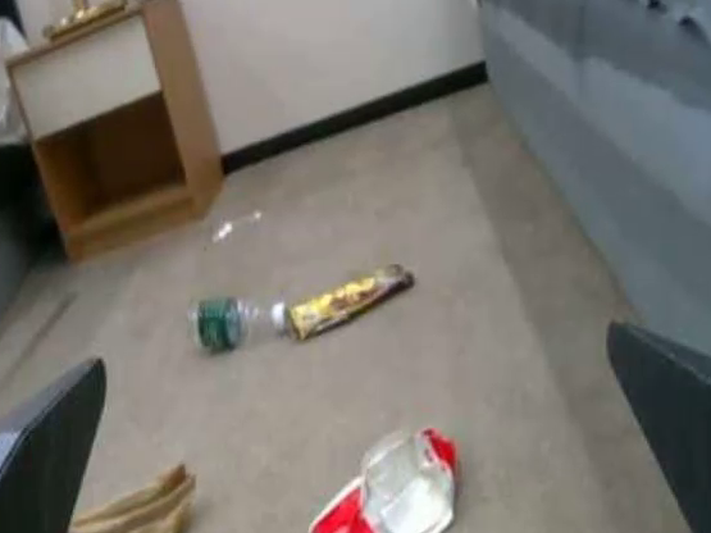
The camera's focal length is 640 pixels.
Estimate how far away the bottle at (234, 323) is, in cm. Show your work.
Real size ≈ 16.0 cm
Edges: (191, 328), (285, 318)
Size in the image = √((285 − 191)² + (328 − 318)²) = 95 px
Distance from the camera = focal length × real size ÷ size in the image = 640 × 16.0 ÷ 95 = 107.8 cm
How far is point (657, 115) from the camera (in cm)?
51.8
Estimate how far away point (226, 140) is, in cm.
196.6
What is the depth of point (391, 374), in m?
0.85
